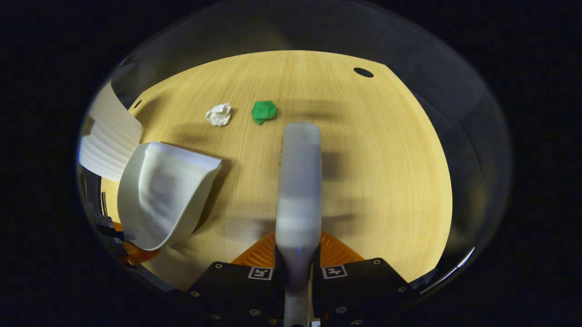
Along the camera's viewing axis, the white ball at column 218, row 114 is 20 centimetres out.
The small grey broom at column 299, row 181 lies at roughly 11 centimetres from the camera.
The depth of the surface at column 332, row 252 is 9 centimetres.
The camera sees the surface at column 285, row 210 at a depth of 11 centimetres.
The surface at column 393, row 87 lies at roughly 26 centimetres from the camera.
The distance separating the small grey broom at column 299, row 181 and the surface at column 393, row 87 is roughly 40 centimetres.
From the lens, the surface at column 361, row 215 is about 16 centimetres away.
